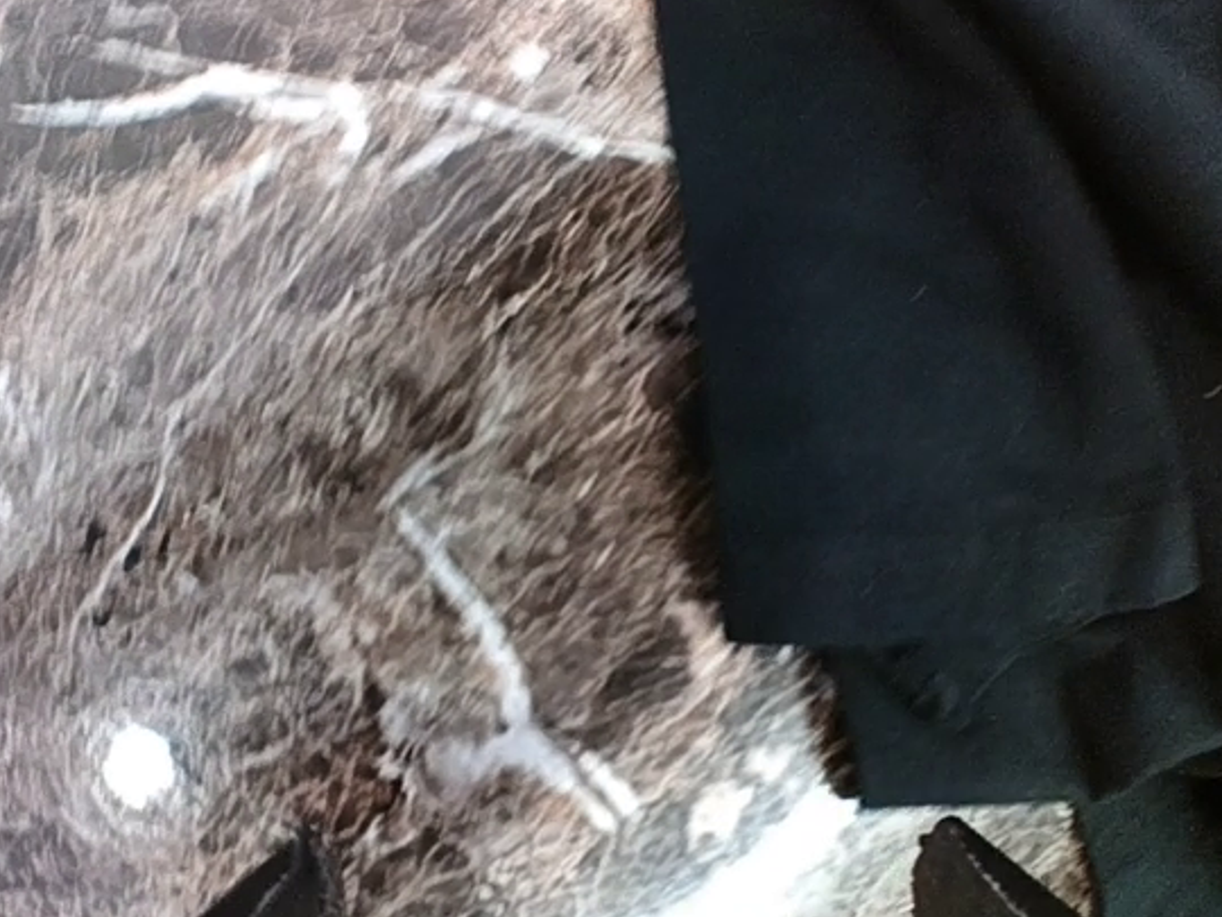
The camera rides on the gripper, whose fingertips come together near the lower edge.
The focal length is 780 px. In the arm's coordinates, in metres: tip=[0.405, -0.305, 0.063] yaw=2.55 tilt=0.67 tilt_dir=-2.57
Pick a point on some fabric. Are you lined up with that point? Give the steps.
Fabric: at (1019, 166)
Where the gripper would land if it went straight down: (561, 802)
Error right in the image ≈ 0.076 m
Error up in the image ≈ 0.114 m
Image right, in the arm's axes = (cos(yaw), sin(yaw)) = (cos(2.55), sin(2.55)) = (-0.830, 0.558)
Image up, in the arm's axes = (-sin(yaw), cos(yaw)) = (-0.558, -0.830)
Move = error right × image right + error up × image up = 0.076 × (-0.830, 0.558) + 0.114 × (-0.558, -0.830) = (-0.127, -0.052) m
New position = tip + move = (0.405, -0.305) + (-0.127, -0.052) = (0.278, -0.357) m
Distance to move = √((-0.127)² + (-0.052)²) = 0.137 m
Lined up (within 0.02 m)? 0.137 ≥ 0.02, so no
